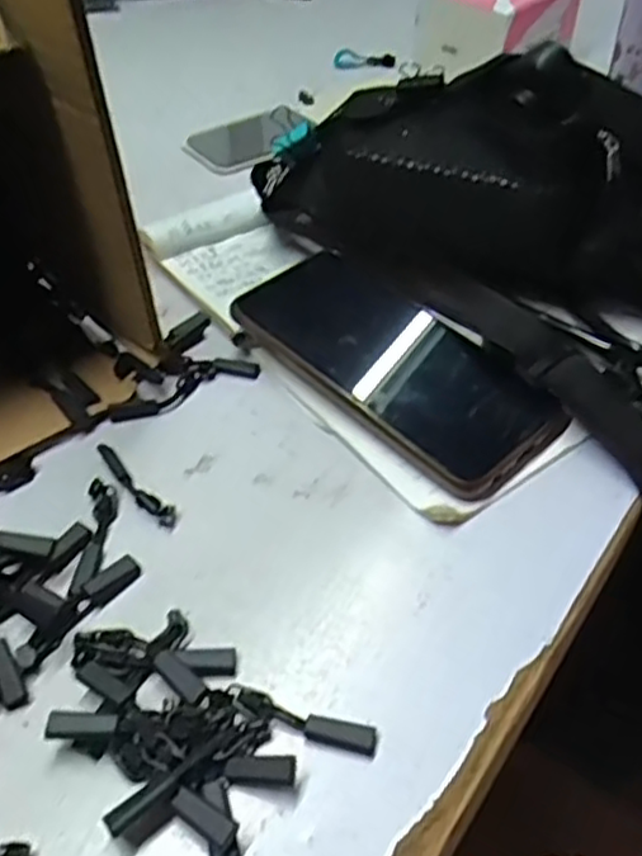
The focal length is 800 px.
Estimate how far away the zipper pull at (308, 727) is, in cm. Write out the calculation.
Edges: (236, 699), (376, 744)
True size across the view ~ 5.0 cm
Size in pixels = sqrt((376 - 236)**2 + (744 - 699)**2) = 147 px
Depth = focal length * true size / size in pixels = 800 * 5.0 / 147 = 27.2 cm
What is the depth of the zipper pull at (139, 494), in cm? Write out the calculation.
Edges: (96, 449), (176, 523)
True size across the view ~ 4.8 cm
Size in pixels = sqrt((176 - 96)**2 + (523 - 449)**2) = 109 px
Depth = focal length * true size / size in pixels = 800 * 4.8 / 109 = 35.2 cm
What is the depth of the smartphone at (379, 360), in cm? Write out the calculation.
Edges: (274, 276), (527, 464)
True size across the view ~ 15.3 cm
Size in pixels = sqrt((527 - 274)**2 + (464 - 276)**2) = 315 px
Depth = focal length * true size / size in pixels = 800 * 15.3 / 315 = 38.9 cm
